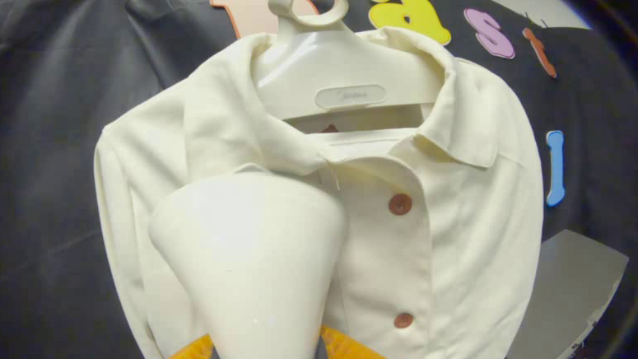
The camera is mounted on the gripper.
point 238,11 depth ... 46.9 cm
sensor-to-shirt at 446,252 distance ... 16.6 cm
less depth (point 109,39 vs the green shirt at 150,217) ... not in the image
